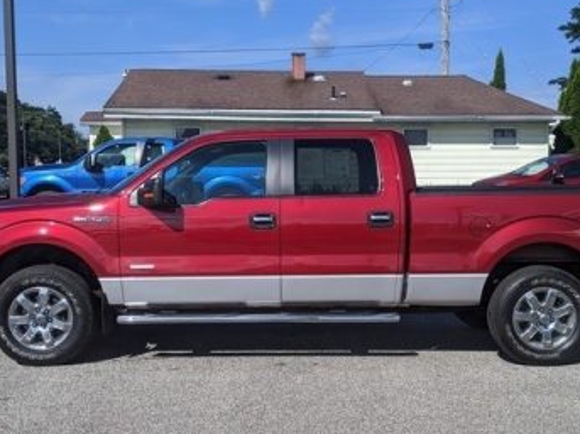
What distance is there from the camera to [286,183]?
6250mm

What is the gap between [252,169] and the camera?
6.35 meters

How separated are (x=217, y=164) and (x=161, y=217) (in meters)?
0.64

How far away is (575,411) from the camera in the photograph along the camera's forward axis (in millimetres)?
4918

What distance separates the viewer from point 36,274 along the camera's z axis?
6151mm

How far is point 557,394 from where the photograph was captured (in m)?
5.29

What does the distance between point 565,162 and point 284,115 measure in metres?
10.2

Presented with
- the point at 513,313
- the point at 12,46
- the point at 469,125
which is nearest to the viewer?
the point at 513,313

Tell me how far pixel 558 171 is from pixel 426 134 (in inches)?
319

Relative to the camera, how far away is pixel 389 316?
6.07 meters

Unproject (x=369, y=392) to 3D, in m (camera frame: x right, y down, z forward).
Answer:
(0.55, 1.21, 5.28)

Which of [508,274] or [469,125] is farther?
[469,125]

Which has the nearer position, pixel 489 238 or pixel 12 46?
pixel 489 238

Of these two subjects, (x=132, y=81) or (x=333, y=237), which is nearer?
(x=333, y=237)

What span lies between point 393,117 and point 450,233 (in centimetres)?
2054

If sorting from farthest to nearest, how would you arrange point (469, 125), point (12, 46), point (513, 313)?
point (469, 125), point (12, 46), point (513, 313)

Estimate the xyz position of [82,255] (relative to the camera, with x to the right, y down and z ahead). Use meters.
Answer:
(-1.64, 0.31, 6.15)

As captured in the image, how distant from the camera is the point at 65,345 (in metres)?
6.07

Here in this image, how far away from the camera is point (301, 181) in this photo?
6.28 m

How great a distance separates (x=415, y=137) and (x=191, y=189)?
21.4 m

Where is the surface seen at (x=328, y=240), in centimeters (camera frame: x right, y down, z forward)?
(31, 19, 613)

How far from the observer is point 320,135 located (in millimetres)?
6356

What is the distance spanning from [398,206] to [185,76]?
81.1 ft
